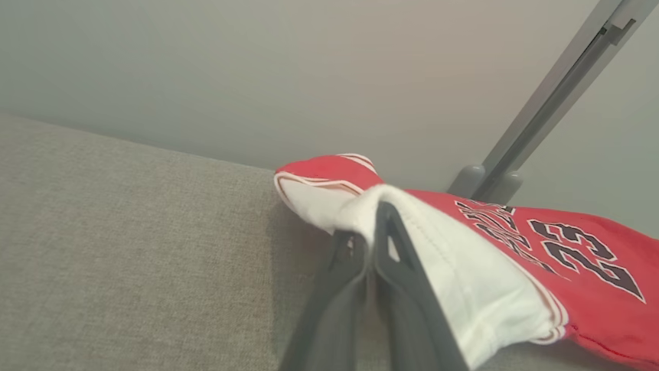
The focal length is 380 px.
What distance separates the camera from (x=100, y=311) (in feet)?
0.58

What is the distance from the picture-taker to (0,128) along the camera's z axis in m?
0.25

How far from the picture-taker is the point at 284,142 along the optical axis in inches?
20.82

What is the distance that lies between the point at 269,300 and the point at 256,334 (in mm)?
19

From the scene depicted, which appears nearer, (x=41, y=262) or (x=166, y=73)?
(x=41, y=262)

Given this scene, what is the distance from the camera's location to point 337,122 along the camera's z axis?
0.50 metres

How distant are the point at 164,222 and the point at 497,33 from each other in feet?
1.28

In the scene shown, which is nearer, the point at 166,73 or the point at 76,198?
the point at 76,198

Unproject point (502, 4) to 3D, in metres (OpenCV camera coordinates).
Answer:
(0.188, -0.198, 0.383)

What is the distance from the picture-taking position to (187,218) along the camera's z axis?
228mm

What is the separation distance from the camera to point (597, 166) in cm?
56.4

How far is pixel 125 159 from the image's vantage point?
0.25 m

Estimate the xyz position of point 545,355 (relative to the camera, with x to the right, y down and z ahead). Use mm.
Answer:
(121, 96, 205)

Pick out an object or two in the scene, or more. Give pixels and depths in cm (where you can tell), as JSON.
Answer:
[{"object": "white sleeve", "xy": [468, 284]}, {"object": "pale wall", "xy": [192, 8], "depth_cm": 39.7}, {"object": "grey metal bar", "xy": [575, 69], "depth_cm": 44.9}]

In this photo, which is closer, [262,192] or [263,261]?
[263,261]

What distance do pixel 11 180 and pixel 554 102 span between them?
1.836ft

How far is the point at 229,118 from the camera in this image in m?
0.50

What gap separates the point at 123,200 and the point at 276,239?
8.7cm
